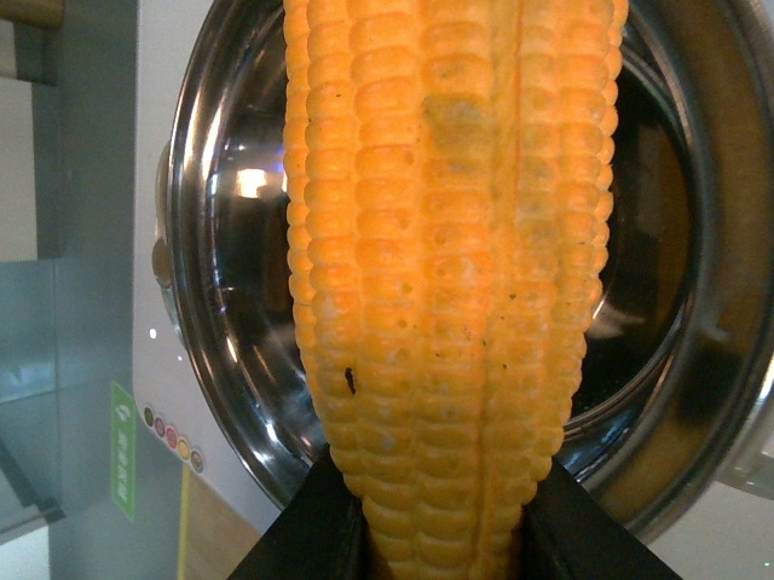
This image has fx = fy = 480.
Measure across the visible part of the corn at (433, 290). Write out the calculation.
True span ≈ 4.3 cm
Edge pixels: (292, 290), (600, 290)
Apparent span = 600 - 292 = 308 px
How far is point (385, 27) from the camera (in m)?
0.061
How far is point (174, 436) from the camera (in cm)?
55.3
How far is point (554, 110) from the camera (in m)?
0.062
